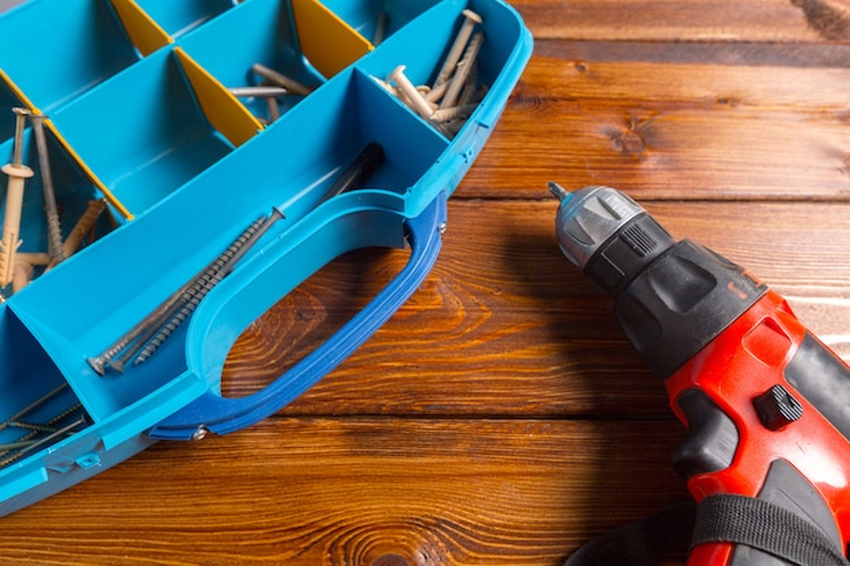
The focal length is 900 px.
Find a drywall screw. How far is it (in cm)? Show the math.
Pixel: (162, 312)
Endpoints: (97, 372), (264, 220)
Size in the image = sqrt((264 - 97)^2 + (372 - 220)^2) = 226 px
True size ≈ 8.2 cm
Distance from the camera = focal length * true size / size in the image = 900 * 8.2 / 226 = 32.7 cm
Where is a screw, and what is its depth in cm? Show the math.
Pixel: (208, 283)
Endpoints: (133, 364), (277, 208)
Size in the image = sqrt((277 - 133)^2 + (364 - 208)^2) = 212 px
True size ≈ 7.9 cm
Distance from the camera = focal length * true size / size in the image = 900 * 7.9 / 212 = 33.5 cm
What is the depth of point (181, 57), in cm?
34.2
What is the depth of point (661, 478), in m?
0.326
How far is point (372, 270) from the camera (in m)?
0.357
